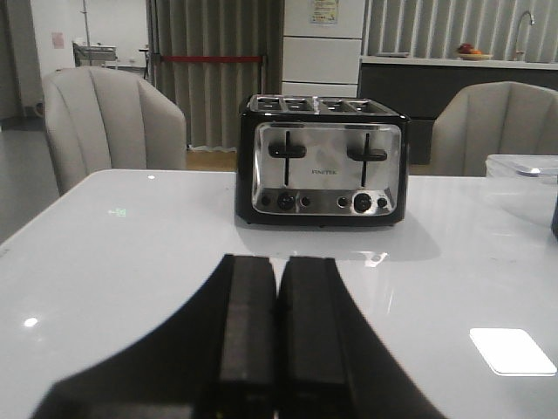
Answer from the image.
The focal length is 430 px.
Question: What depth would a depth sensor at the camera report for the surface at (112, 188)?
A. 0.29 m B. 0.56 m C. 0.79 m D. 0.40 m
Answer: C

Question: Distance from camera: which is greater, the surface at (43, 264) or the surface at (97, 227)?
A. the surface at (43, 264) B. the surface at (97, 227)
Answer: B

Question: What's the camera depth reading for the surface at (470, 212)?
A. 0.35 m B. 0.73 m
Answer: B

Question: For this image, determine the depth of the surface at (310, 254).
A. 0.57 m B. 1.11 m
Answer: A

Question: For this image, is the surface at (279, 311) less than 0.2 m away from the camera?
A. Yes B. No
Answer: A

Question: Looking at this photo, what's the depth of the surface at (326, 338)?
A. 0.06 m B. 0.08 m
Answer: B

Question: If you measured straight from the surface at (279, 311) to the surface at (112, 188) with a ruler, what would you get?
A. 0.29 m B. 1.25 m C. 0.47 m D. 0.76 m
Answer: D

